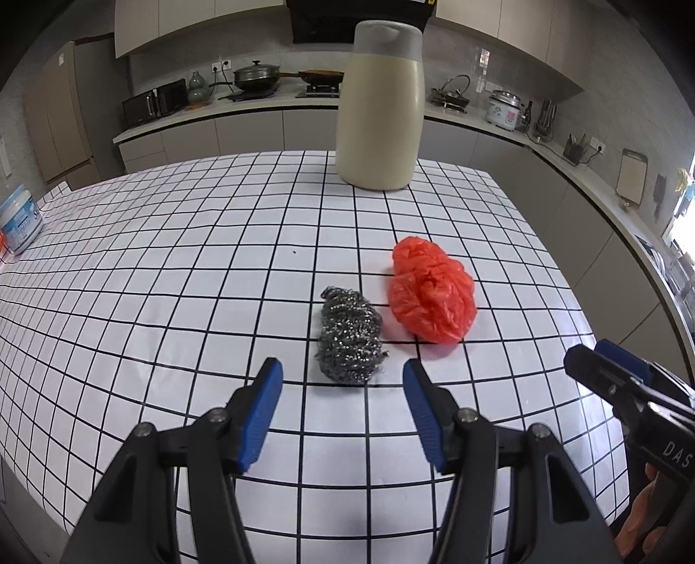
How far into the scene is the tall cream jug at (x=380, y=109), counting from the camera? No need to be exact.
11 inches
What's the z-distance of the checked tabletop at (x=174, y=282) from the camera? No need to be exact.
10 inches
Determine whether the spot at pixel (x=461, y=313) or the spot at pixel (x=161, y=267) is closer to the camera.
the spot at pixel (x=461, y=313)
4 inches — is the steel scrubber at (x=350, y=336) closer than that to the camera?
nope
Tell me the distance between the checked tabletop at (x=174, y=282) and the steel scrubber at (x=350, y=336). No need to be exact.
8 inches
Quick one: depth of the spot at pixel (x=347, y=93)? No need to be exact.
11 inches
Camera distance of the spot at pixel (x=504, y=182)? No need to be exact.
60 inches
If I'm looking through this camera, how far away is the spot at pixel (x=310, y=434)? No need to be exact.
7 inches
